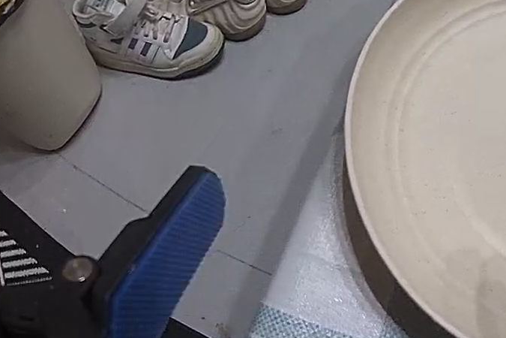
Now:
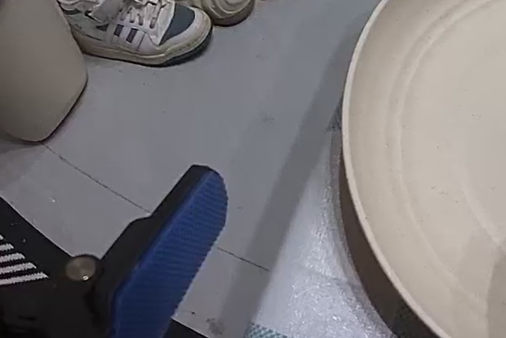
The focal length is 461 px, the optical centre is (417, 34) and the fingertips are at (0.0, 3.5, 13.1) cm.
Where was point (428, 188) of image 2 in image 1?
[423, 187]
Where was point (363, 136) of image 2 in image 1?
[363, 139]
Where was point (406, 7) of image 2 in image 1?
[405, 23]
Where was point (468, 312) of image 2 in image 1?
[458, 298]
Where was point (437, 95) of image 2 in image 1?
[432, 103]
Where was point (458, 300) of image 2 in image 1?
[448, 287]
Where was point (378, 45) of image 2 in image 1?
[378, 57]
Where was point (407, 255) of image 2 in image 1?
[402, 246]
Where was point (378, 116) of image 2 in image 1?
[378, 121]
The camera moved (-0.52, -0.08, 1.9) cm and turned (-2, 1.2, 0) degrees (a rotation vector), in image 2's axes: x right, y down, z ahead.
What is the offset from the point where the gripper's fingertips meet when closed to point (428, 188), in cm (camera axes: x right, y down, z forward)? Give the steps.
In image 1: (423, 187)
Lens distortion: small
Without the rotation = (423, 187) rotated by (2, -1.2, 0) degrees = (413, 169)
Shift in y = 169 - 188 = -19 px
Pixels from centre = 169 - 34 = 135 px
Depth = (focal length × move down - pixels from centre × move ahead) / shift = (461 × (-0.08) - 135 × 1.9) / (-19) = (-36.88 - 256.5) / (-19) = -293.38 / (-19) = 15.4 cm
Right of the camera ≈ 0.4 cm
Down from the camera ≈ 5.3 cm
From the fingertips = (right, down, depth) - fingertips = (0.4, 5.3, 15.4) - (0.0, 3.5, 13.1) = (0.4, 1.8, 2.3) cm
Is that point where the fingertips would close? no
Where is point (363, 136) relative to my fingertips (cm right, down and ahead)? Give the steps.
In image 1: (363, 139)
Lens distortion: small
Without the rotation = (363, 139) rotated by (2, -1.2, 0) degrees = (354, 122)
Shift in y = 122 - 136 = -14 px
Pixels from centre = 122 - 34 = 88 px
Depth = (focal length × move down - pixels from centre × move ahead) / shift = (461 × (-0.08) - 88 × 1.9) / (-14) = (-36.88 - 167.2) / (-14) = -204.08 / (-14) = 14.6 cm
Right of the camera = (x - centre x) × depth / focal length = (363 - 417) × 14.6 / 461 = -1.7 cm
Down from the camera = (y - centre y) × depth / focal length = (136 - 34) × 14.6 / 461 = 3.2 cm
From the fingertips = (right, down, depth) - fingertips = (-1.7, 3.2, 14.6) - (0.0, 3.5, 13.1) = (-1.7, -0.3, 1.5) cm
Is that point where the fingertips would close? no
